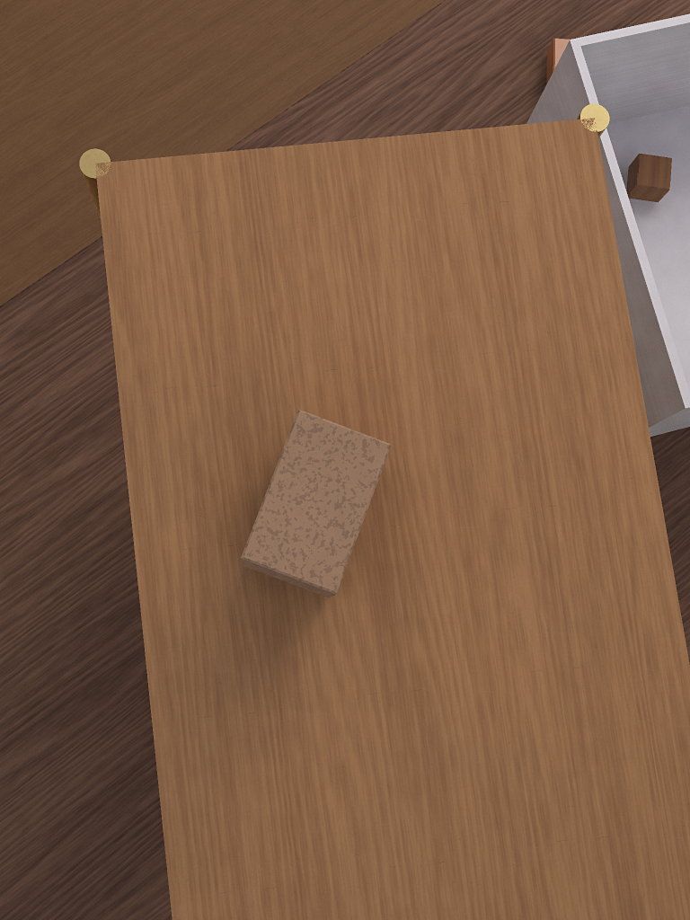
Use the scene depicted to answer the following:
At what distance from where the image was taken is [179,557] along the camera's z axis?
1.496 ft

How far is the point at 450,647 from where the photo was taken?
1.504ft

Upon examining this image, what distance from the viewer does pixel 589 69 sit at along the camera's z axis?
2.910 feet

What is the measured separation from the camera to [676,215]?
39.53 inches

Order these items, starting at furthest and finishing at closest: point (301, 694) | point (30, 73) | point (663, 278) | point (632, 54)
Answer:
point (30, 73) > point (663, 278) > point (632, 54) > point (301, 694)

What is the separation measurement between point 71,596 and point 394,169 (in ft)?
1.81

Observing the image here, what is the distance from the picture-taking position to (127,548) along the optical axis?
924 mm

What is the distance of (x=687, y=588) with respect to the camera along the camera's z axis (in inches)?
37.56

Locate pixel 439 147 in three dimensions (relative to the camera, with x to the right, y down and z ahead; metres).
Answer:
(0.043, -0.142, 0.493)

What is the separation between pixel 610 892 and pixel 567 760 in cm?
5.5

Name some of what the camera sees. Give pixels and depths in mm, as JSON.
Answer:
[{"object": "block", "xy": [649, 177], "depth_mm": 975}]

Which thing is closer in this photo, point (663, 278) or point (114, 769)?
point (114, 769)

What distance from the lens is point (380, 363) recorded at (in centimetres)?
47.5

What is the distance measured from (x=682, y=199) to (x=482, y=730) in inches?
27.74

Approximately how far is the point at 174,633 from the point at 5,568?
1.677 feet

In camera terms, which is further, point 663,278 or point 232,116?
point 232,116

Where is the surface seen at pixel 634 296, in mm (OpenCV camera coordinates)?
(224, -127, 841)

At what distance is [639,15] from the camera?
3.399 feet
